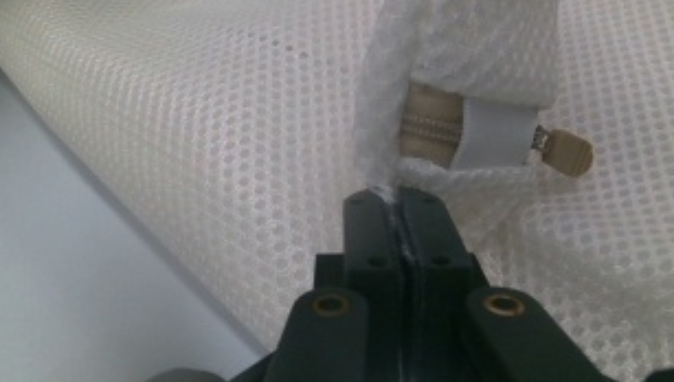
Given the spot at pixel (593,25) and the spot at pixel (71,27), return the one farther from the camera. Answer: The spot at pixel (71,27).
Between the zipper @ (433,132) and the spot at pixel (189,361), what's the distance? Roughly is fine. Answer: 9 centimetres.
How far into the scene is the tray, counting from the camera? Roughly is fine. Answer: No tray visible.
